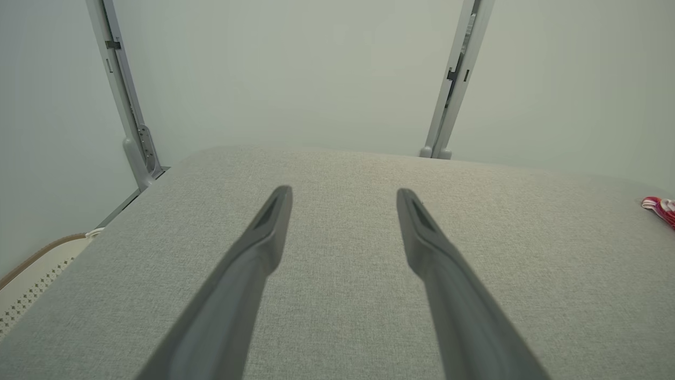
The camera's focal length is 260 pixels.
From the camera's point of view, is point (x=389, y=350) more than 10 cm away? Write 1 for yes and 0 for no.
1

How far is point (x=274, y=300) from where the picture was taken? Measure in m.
0.252

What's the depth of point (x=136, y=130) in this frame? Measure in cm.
82.9

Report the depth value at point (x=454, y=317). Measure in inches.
2.4

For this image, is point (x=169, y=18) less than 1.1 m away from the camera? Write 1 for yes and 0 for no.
1

